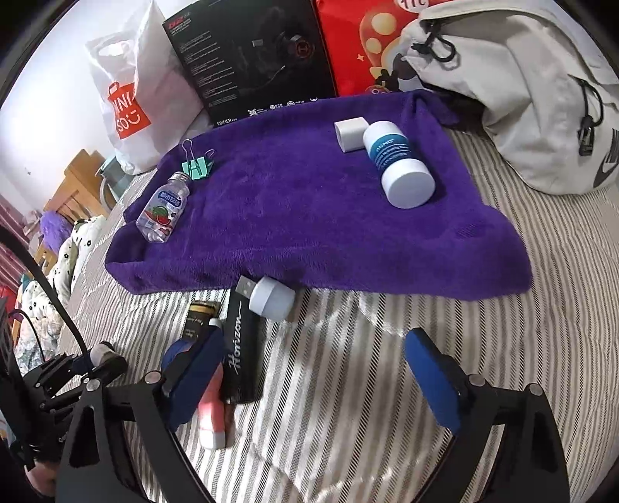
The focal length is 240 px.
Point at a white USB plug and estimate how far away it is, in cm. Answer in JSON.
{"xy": [271, 297], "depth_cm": 13.1}
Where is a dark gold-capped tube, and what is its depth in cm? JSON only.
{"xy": [199, 315], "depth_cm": 15.5}
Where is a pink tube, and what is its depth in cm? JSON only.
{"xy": [213, 418], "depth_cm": 11.2}
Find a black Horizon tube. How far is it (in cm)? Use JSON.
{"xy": [242, 348], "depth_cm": 13.3}
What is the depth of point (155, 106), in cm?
24.0
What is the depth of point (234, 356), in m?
0.13
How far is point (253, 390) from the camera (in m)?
0.13
